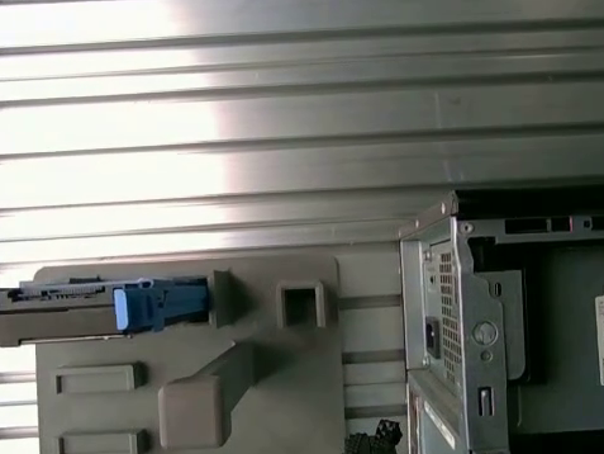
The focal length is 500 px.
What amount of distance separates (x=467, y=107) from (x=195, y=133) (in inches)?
7.90

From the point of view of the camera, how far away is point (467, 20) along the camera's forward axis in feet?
1.220

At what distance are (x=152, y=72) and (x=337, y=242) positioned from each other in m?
0.184

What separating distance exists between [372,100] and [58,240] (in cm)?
25.0

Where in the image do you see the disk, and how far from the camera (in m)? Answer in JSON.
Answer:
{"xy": [74, 310], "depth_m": 0.213}

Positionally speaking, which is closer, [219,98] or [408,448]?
[408,448]

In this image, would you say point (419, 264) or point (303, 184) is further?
point (303, 184)

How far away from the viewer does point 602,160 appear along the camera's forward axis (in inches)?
14.02

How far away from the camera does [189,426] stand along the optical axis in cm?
21.6

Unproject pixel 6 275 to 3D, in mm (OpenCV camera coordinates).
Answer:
(-214, 36, 376)

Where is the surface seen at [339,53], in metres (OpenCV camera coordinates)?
(0.028, -0.127, 0.375)

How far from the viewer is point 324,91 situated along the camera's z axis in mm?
373

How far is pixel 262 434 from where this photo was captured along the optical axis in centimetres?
34.7

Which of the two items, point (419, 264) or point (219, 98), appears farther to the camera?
point (219, 98)

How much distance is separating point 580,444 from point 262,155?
30.2 centimetres

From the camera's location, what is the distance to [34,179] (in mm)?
381

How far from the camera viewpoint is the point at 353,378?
0.353m

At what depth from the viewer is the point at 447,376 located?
281 mm
